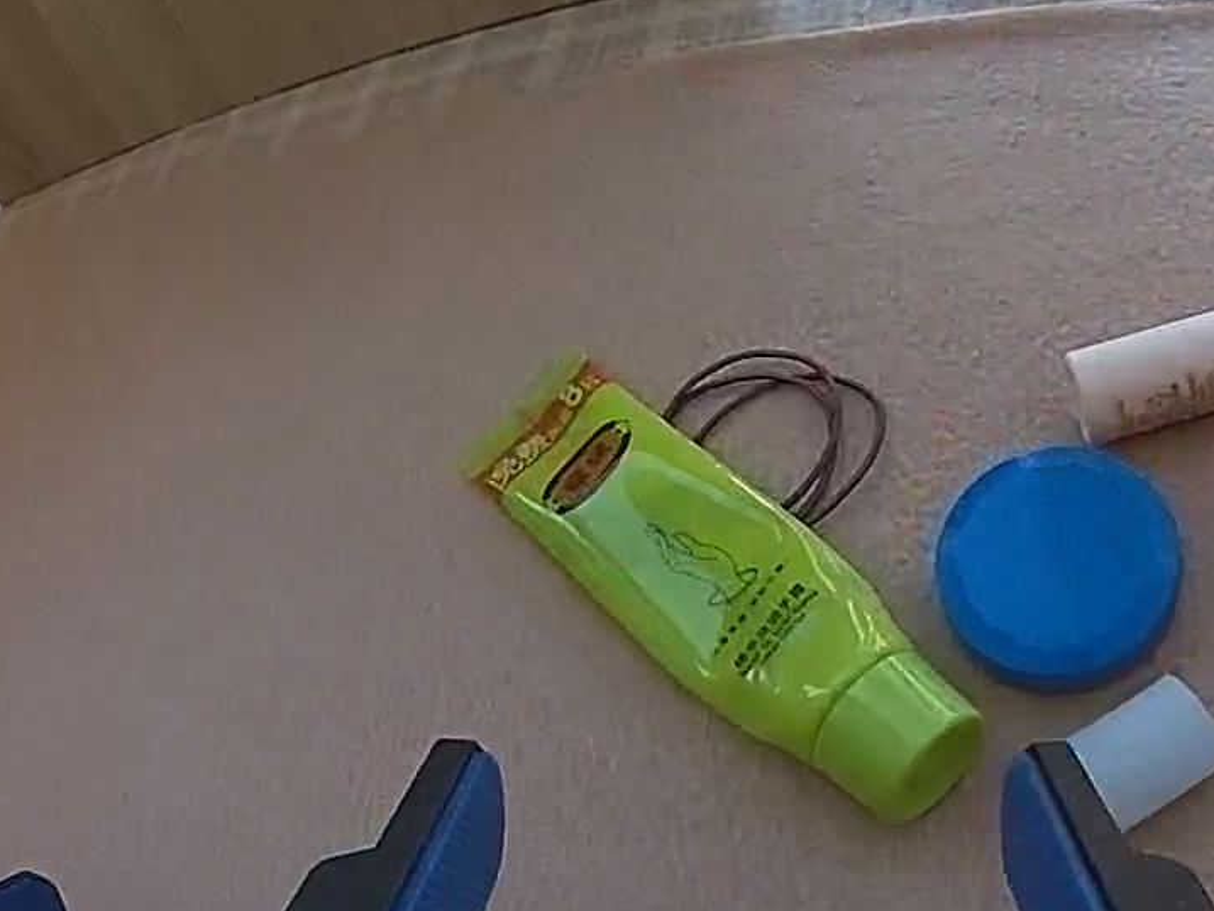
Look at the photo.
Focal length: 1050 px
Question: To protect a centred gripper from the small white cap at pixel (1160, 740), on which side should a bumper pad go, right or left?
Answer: Right.

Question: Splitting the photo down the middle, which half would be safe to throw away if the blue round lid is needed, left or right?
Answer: Left.

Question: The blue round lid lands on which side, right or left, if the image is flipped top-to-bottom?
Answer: Right.

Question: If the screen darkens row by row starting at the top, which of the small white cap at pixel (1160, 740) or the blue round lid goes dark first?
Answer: The blue round lid.

